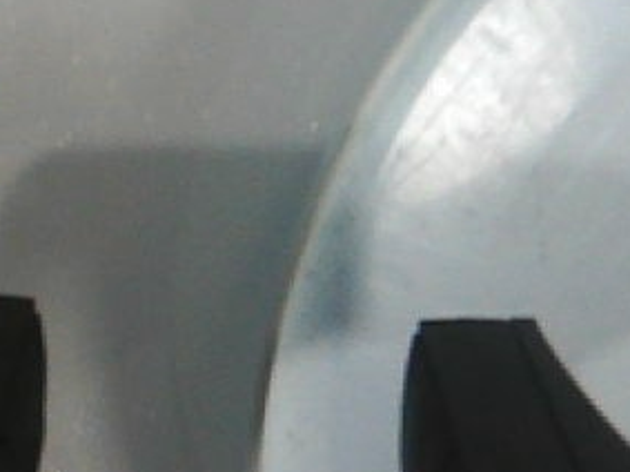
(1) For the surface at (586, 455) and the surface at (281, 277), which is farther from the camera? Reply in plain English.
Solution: I'd go with the surface at (281, 277).
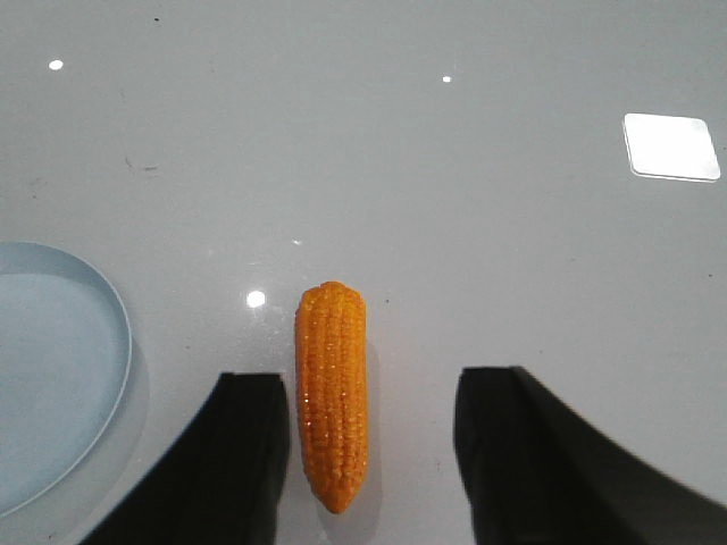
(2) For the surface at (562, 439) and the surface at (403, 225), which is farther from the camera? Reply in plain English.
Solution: I'd go with the surface at (403, 225).
